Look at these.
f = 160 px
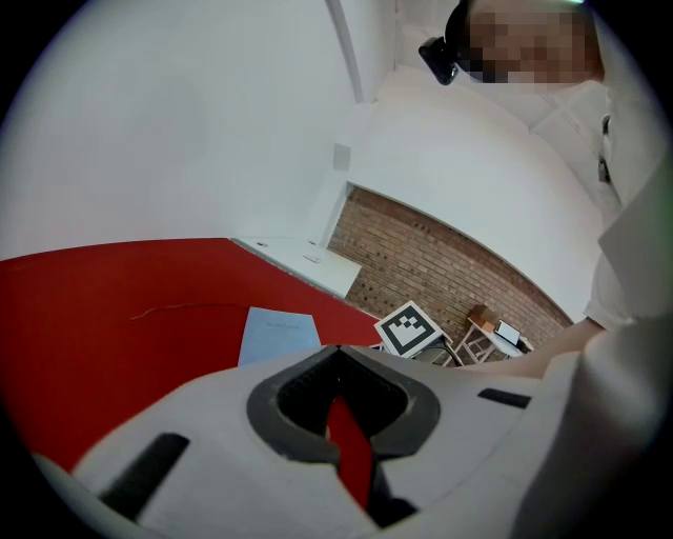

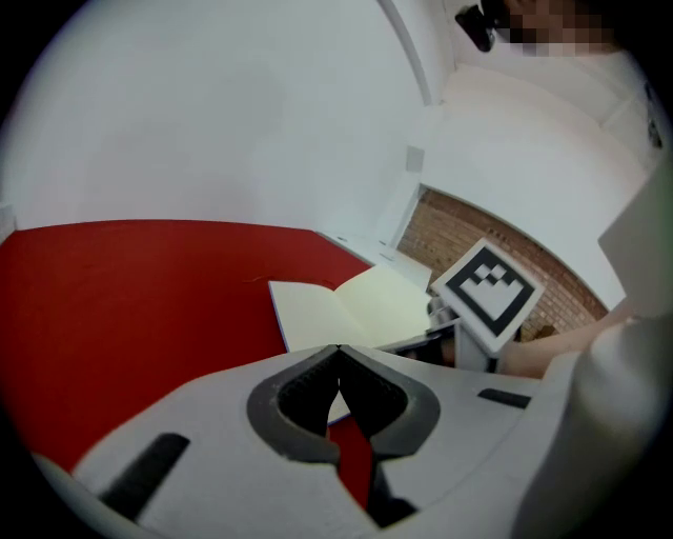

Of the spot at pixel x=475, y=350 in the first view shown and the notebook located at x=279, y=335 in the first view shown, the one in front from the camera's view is the notebook located at x=279, y=335 in the first view shown.
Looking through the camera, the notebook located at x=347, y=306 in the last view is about 31.9 centimetres away.
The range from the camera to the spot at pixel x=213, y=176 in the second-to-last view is 46.5 centimetres.
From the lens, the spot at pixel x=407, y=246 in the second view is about 156.5 centimetres away.
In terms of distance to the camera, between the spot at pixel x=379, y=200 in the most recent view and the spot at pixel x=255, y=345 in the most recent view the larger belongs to the spot at pixel x=379, y=200 in the most recent view.
